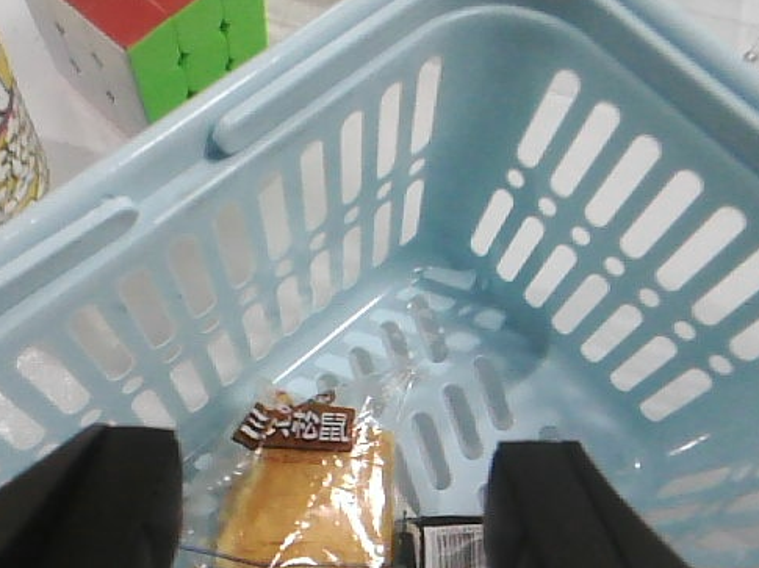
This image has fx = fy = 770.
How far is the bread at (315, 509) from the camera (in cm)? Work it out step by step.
Actual span ≈ 7.0 cm
Opposite edges: (224, 507), (391, 512)
Span in the image = √((391 - 224)² + (512 - 507)²) = 167 px
Depth = focal length × actual span / span in the image = 770 × 7.0 / 167 = 32.3 cm
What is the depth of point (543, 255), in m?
0.357
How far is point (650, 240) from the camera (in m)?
0.317
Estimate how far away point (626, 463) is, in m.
0.377
